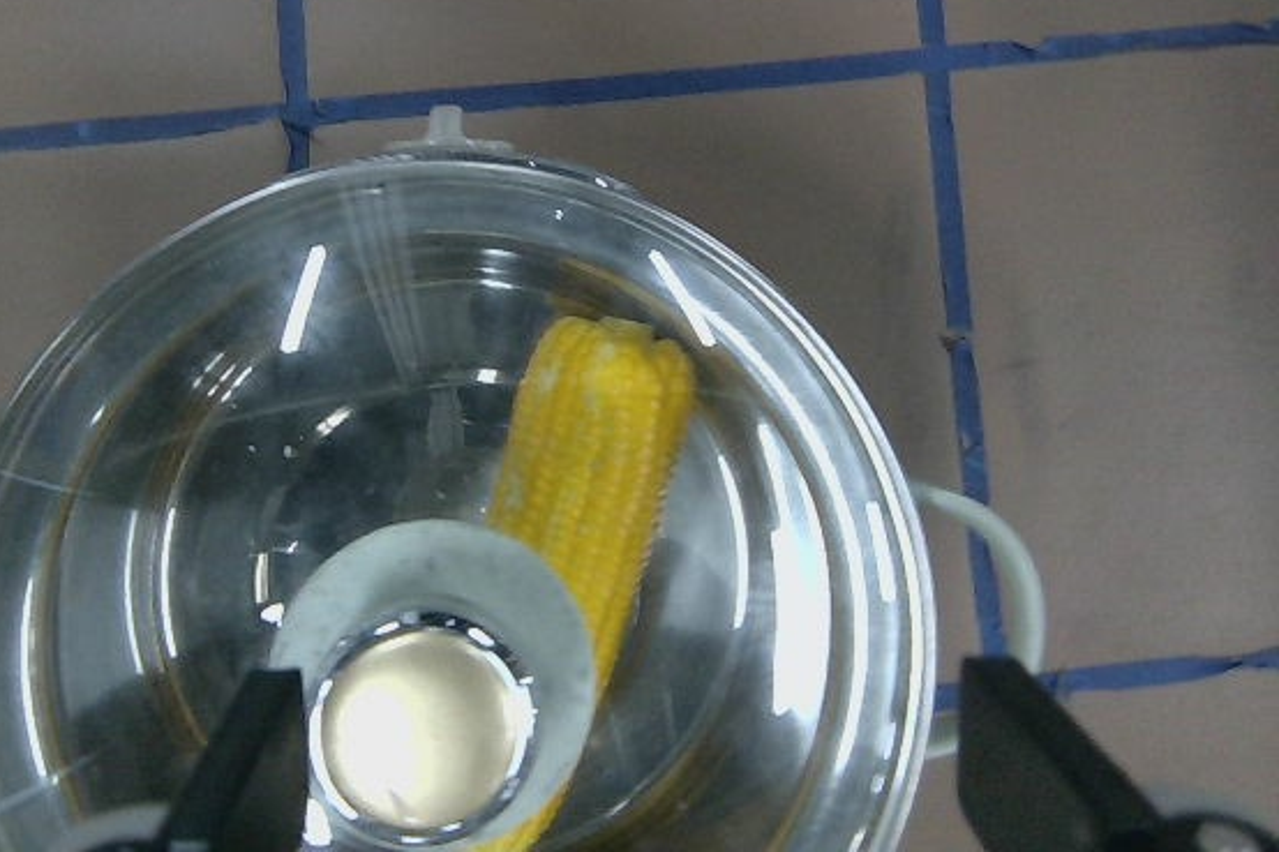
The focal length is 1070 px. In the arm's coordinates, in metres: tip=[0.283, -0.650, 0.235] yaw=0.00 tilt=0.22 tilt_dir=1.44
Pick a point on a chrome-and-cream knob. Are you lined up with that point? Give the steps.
Chrome-and-cream knob: at (412, 740)
Spot straight below the gripper: (576, 556)
Gap right in the image: about -0.036 m
Gap up in the image: about -0.020 m
Image right, in the arm's axes = (cos(yaw), sin(yaw)) = (cos(0.00), sin(0.00)) = (1.000, 0.000)
Image up, in the arm's axes = (-sin(yaw), cos(yaw)) = (0.000, 1.000)
Move = gap right * image right + gap up * image up = -0.036 * (1.000, 0.000) + (-0.020) * (0.000, 1.000) = (-0.036, -0.020) m
New position = tip + move = (0.283, -0.650) + (-0.036, -0.020) = (0.247, -0.670) m
Length of the move = sqrt((-0.036)^2 + (-0.020)^2) = 0.041 m
Lined up (within 0.02 m)? 0.041 >= 0.02, so no
